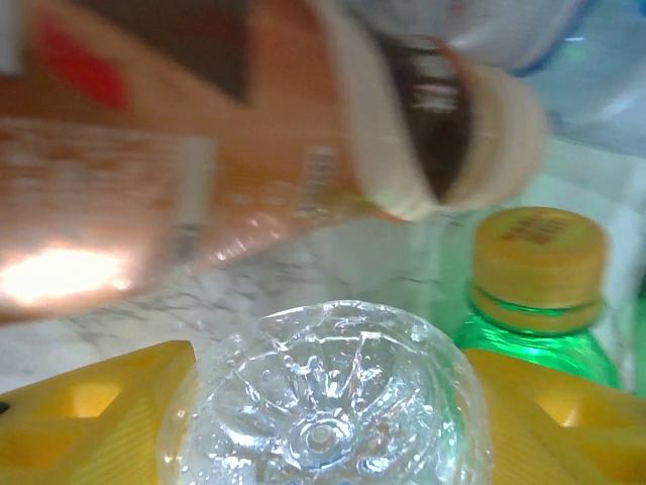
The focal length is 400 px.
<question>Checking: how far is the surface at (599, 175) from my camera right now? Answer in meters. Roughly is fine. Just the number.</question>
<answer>0.14</answer>
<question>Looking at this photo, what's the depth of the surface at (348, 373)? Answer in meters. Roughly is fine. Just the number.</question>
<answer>0.08</answer>
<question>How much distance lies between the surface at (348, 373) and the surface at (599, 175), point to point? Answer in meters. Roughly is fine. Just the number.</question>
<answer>0.12</answer>
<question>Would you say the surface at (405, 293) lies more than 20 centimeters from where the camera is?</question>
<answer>nope</answer>
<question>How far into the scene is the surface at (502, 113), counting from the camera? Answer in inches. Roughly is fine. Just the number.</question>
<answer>3</answer>
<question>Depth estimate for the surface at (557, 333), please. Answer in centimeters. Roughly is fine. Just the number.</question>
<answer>10</answer>
